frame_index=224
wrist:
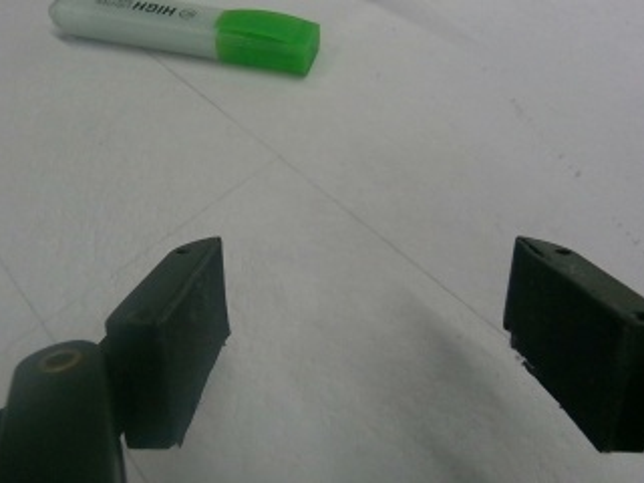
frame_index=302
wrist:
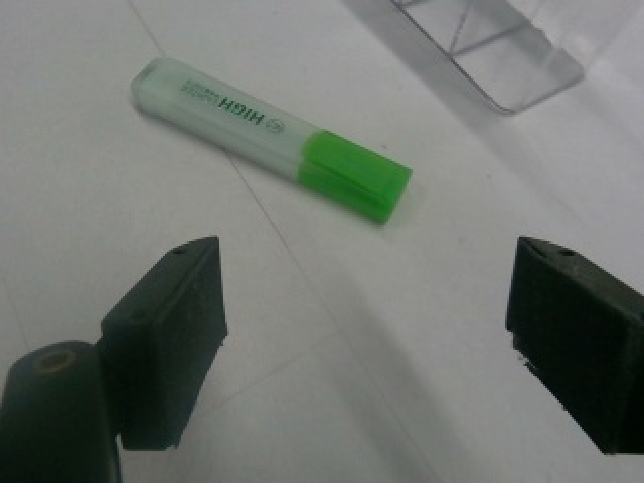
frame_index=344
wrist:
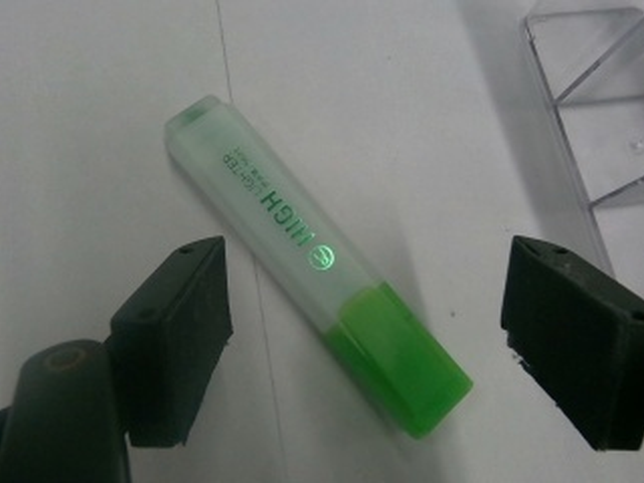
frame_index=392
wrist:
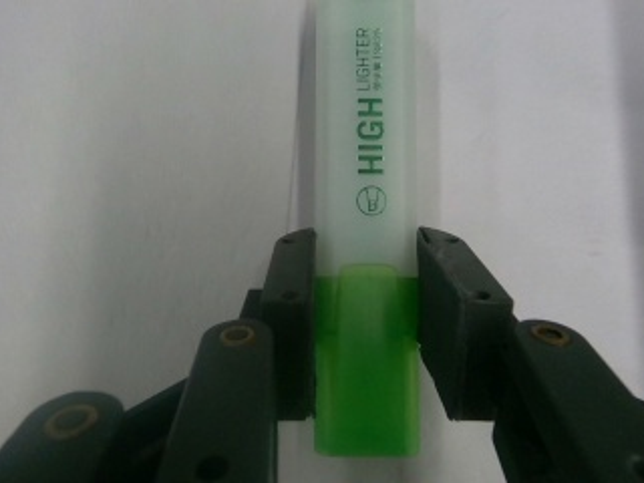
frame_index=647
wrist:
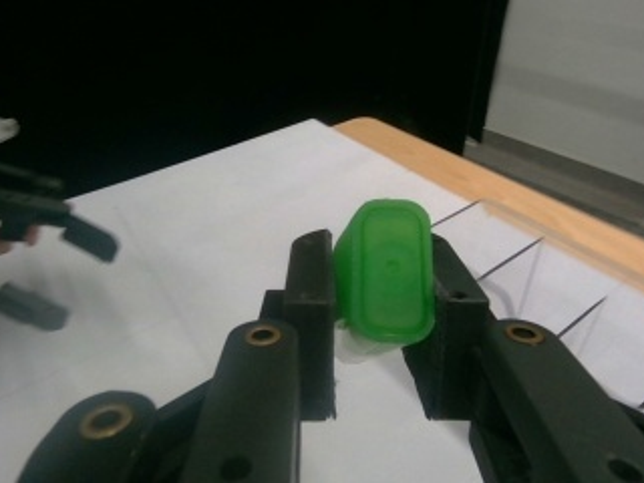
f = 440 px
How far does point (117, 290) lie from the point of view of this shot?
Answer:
Approximately 37.6 cm
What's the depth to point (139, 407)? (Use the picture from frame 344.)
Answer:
Approximately 6.8 cm
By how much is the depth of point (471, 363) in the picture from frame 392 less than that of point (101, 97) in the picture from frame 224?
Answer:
11.0 cm
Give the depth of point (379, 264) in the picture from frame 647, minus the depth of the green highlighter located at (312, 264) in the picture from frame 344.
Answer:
-4.4 cm
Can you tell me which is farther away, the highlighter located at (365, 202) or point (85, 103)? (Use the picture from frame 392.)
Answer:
Point (85, 103)
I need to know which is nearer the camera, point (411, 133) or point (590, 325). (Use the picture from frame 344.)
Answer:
Point (590, 325)
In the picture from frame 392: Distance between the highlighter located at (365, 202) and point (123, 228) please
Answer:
Approximately 7.0 cm
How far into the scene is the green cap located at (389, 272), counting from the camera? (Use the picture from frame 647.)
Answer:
Approximately 8.3 cm
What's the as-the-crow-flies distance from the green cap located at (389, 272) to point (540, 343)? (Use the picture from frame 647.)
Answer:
Approximately 2.8 cm
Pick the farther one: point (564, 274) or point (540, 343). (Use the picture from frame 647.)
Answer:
Point (564, 274)
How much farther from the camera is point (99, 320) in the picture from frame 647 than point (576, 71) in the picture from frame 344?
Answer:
17.9 cm
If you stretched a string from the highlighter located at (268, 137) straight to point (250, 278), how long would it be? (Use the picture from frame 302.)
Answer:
Approximately 5.6 cm
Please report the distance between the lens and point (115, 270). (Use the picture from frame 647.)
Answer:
Approximately 39.6 cm
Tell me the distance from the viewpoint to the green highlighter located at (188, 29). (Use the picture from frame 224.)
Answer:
Approximately 18.5 cm
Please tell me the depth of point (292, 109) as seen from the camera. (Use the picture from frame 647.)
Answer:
Approximately 104.6 cm
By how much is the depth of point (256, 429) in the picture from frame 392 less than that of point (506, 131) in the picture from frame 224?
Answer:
11.9 cm
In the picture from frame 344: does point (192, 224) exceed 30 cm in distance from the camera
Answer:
Nope
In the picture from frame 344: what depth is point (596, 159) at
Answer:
Approximately 16.1 cm
